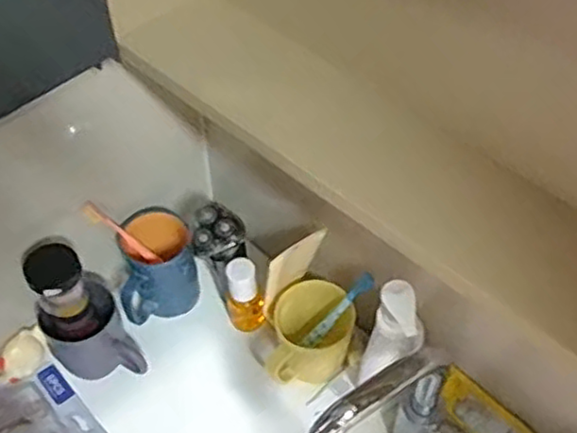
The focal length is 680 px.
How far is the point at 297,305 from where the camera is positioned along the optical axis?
76.8 centimetres

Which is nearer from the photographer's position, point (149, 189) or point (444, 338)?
point (444, 338)

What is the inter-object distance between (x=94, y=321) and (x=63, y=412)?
0.12 m

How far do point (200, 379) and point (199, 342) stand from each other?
44 millimetres

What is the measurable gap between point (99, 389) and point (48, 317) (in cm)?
11.6

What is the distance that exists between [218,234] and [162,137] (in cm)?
12.3

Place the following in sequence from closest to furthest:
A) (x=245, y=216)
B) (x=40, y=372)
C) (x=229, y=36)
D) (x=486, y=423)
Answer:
(x=229, y=36) < (x=486, y=423) < (x=40, y=372) < (x=245, y=216)

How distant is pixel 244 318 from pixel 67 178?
0.26 m

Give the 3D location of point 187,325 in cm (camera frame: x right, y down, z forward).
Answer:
(-12.2, 13.3, 81.8)

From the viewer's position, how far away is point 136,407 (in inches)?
31.08

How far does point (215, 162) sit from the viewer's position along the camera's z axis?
0.90 metres

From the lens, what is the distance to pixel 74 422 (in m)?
0.75

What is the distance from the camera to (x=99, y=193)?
2.437 feet

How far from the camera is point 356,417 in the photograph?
51.4cm

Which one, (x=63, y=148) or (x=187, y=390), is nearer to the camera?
(x=63, y=148)

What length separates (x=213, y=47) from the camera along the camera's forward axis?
0.64 metres

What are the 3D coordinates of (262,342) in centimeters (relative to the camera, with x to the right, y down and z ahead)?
(-3.2, 15.5, 82.3)

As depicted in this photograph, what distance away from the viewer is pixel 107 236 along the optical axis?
0.78 meters

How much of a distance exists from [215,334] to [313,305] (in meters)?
0.13

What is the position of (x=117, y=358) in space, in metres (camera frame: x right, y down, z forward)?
(-0.192, 0.160, 0.761)

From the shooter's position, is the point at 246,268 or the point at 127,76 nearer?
the point at 127,76

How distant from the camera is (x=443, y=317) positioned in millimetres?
696

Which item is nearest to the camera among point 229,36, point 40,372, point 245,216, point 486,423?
point 229,36
